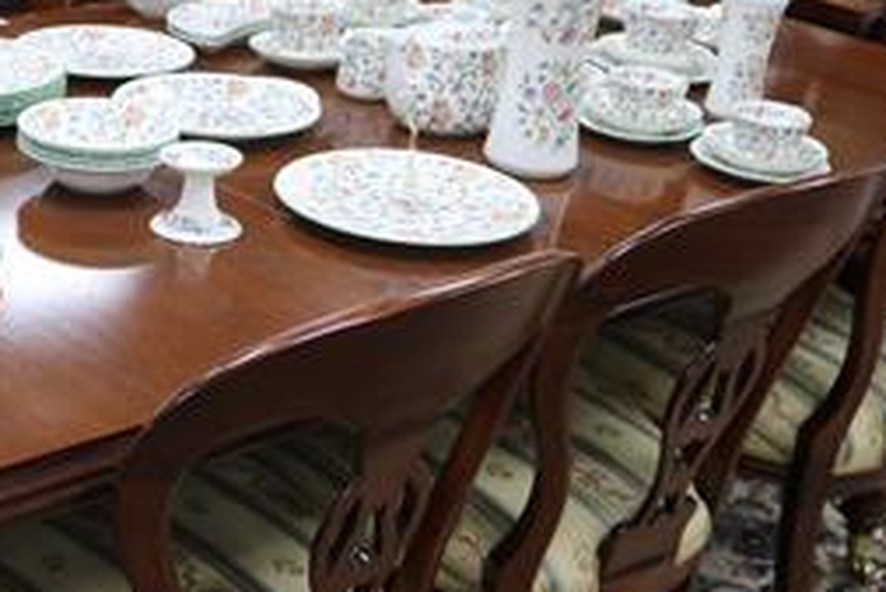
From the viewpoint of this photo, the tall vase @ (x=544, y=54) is 81.3in away.
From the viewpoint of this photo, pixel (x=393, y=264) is 76.4in away.
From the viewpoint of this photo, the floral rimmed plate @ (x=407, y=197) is 80.1in away.
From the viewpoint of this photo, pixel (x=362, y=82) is 91.6in away.
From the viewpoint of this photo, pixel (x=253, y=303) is 72.9in away.
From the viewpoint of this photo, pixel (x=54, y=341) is 70.0in away.
